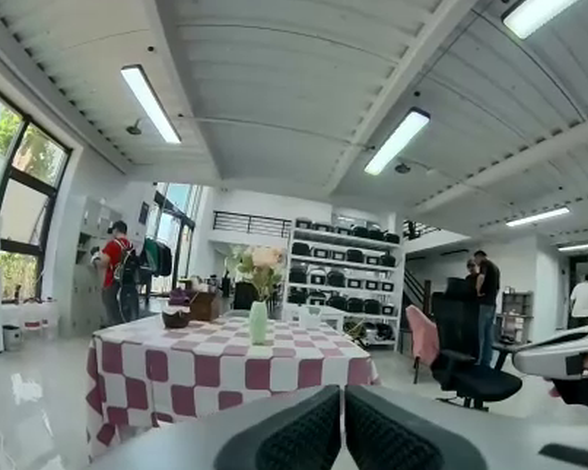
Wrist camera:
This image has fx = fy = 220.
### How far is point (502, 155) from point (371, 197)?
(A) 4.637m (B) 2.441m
B

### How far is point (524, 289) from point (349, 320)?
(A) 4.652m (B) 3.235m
A

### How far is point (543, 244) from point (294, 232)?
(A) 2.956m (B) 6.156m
B

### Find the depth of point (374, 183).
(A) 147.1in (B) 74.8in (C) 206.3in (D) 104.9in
A

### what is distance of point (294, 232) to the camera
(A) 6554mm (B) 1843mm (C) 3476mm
C

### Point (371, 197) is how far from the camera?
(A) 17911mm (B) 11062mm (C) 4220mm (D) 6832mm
C

